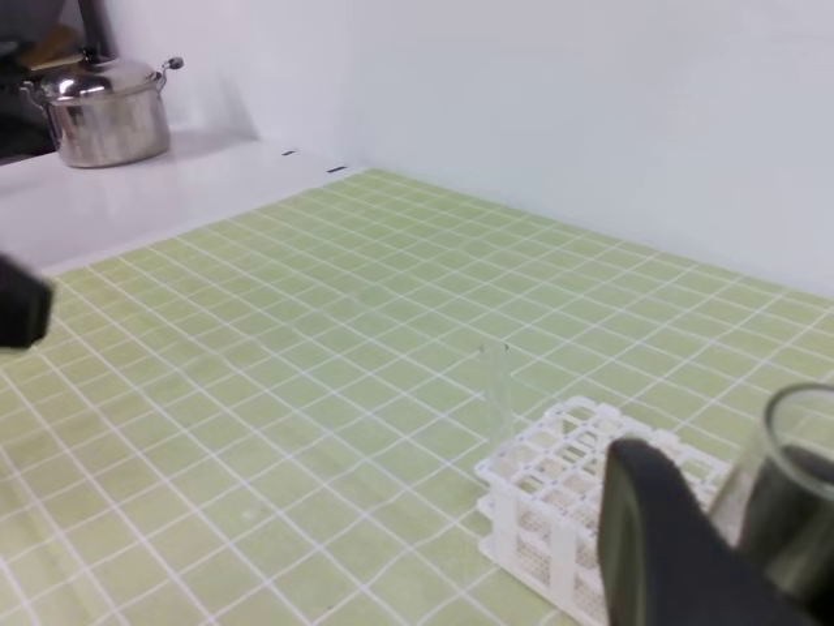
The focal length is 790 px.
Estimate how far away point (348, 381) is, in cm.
68.1
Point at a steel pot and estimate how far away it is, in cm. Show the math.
Pixel: (102, 107)
Opposite edges: (95, 167), (104, 61)
Apparent span = sqrt((104 - 95)^2 + (167 - 61)^2) = 106 px
Physical span: about 18.2 cm
Distance from the camera = focal length * physical span / apparent span = 790 * 18.2 / 106 = 135.6 cm
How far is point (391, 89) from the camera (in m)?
1.122
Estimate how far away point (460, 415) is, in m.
0.626
